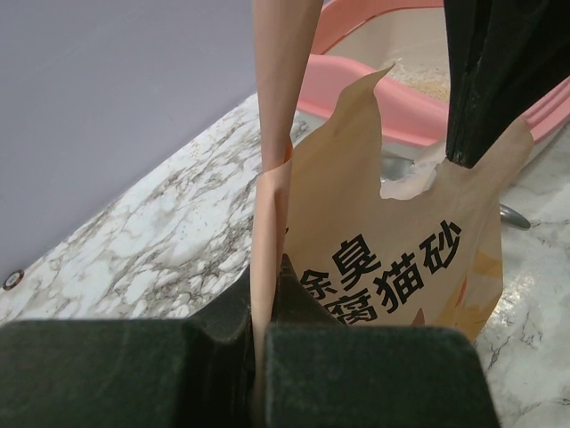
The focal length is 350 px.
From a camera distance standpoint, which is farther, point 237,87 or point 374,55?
point 237,87

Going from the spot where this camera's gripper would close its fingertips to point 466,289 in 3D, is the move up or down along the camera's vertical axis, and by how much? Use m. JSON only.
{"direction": "down", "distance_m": 0.025}

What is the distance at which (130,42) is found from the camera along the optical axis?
0.586m

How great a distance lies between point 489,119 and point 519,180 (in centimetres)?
28.9

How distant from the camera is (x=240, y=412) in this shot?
68mm

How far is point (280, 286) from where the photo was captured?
10.4 centimetres

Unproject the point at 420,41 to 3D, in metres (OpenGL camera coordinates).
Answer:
(0.220, 0.292, -0.571)

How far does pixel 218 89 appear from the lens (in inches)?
28.01

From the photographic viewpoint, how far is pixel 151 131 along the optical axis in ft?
2.200

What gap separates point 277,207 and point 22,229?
2.305 ft

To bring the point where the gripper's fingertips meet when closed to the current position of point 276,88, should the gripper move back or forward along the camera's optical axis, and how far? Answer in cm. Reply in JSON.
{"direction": "back", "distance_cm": 7.1}

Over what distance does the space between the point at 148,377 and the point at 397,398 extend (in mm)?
22

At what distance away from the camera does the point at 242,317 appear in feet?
0.265

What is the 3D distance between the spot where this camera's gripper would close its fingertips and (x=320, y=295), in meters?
0.030

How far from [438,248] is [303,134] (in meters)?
0.428

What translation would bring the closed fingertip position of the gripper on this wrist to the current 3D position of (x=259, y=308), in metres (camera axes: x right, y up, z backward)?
(-0.001, -0.004, 0.062)

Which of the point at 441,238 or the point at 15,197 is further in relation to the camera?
the point at 15,197

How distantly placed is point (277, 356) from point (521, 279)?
35.9cm

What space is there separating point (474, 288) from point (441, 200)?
0.076 metres

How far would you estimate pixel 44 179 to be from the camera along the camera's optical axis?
59.9 cm

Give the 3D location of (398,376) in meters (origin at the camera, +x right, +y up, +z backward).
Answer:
(0.010, -0.014, -0.031)

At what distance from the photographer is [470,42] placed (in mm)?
131

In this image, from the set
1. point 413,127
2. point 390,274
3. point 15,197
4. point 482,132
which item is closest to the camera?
point 482,132

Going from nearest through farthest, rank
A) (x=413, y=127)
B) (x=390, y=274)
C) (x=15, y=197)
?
(x=390, y=274)
(x=413, y=127)
(x=15, y=197)

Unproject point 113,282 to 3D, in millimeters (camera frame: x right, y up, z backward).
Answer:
(-259, -95, -517)

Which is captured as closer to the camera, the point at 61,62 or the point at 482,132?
the point at 482,132

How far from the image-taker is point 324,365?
0.031m
